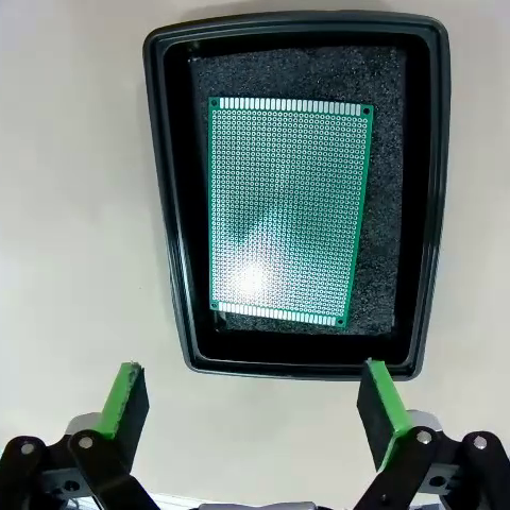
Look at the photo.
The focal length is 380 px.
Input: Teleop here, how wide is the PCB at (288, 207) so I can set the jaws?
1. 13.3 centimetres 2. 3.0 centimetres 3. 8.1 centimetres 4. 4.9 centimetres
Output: 3.
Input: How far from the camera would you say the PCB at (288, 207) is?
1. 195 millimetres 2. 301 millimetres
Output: 1.
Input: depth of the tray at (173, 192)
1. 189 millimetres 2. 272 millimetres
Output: 1.
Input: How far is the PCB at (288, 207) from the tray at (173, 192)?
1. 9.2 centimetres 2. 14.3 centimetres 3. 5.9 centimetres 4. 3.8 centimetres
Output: 3.
